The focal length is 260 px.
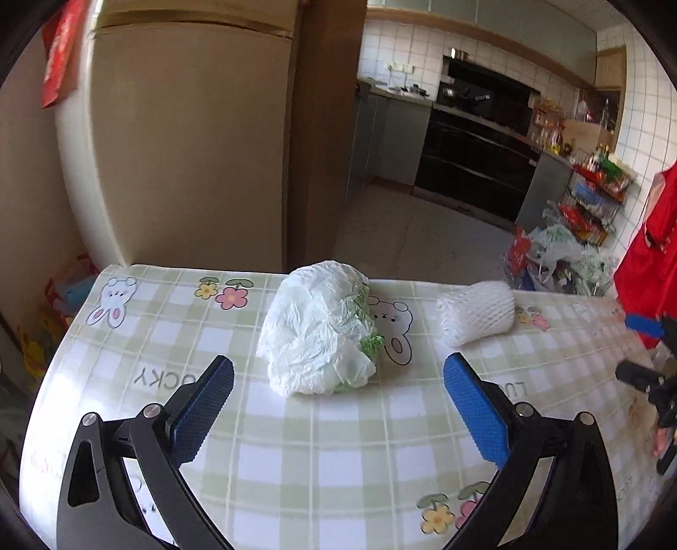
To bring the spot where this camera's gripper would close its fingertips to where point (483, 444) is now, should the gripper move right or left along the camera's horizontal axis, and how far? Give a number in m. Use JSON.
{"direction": "right", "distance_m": 0.050}

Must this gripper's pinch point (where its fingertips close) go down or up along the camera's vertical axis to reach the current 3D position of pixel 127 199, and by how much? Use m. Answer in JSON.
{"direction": "up", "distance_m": 0.154}

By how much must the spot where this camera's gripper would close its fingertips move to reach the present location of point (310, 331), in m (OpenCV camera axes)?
(-0.021, 0.007, 0.080)

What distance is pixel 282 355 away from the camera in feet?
0.689

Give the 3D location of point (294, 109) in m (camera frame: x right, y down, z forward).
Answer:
(-0.110, -0.452, 0.570)

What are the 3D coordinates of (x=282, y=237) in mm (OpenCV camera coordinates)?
(-168, -137, 788)

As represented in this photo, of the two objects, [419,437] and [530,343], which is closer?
[419,437]

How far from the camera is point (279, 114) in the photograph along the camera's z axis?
51.4cm

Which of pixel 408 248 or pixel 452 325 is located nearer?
pixel 452 325

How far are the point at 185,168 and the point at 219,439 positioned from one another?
0.400 meters

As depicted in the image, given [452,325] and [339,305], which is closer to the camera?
[339,305]

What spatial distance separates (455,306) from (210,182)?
45.1 centimetres

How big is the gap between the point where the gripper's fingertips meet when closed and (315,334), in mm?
79

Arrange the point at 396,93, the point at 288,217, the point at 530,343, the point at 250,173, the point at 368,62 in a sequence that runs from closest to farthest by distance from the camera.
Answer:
the point at 530,343
the point at 250,173
the point at 288,217
the point at 396,93
the point at 368,62

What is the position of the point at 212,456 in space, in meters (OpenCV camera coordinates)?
(-0.102, 0.144, 0.160)

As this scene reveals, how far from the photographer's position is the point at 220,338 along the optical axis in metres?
0.252

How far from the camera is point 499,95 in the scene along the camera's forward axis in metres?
1.459

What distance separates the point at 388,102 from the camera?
60.49 inches

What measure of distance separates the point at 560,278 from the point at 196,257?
1597 mm

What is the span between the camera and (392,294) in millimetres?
332

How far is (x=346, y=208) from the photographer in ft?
5.252

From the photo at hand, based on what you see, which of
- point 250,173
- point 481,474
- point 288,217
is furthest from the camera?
point 288,217

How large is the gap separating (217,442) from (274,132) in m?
0.607

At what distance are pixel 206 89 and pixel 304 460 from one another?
0.516 metres

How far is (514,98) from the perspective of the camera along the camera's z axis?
1.415m

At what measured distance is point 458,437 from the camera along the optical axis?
7.61 inches
